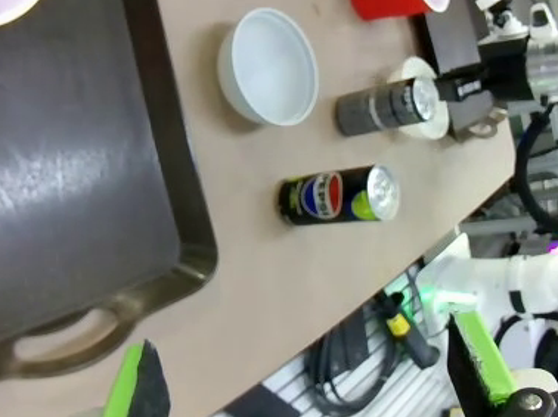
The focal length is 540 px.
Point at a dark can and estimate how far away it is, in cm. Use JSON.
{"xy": [363, 192], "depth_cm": 46.0}
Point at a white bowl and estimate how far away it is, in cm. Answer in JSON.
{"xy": [269, 80], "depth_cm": 55.1}
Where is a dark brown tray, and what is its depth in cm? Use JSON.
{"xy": [12, 187], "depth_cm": 33.9}
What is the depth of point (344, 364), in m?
0.770
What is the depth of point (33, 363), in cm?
31.3
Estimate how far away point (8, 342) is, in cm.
31.6
